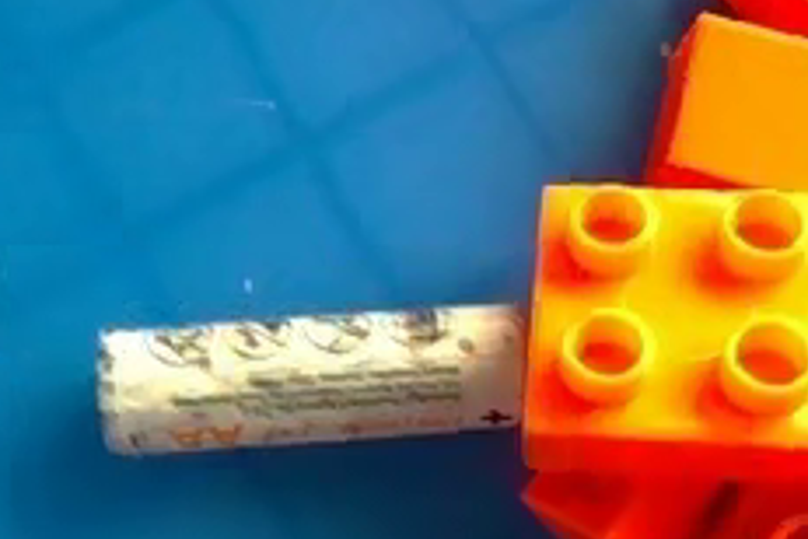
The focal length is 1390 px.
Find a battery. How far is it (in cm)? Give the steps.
Location: (442, 365)
Endpoints: (307, 315), (317, 441)
Apparent span = sqrt((317 - 307)^2 + (441 - 315)^2) = 126 px
Real span ≈ 1.4 cm
Distance from the camera = focal length * real span / apparent span = 1390 * 1.4 / 126 = 15.4 cm
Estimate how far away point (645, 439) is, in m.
0.131
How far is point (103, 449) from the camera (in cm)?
15.6
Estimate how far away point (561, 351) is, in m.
0.133
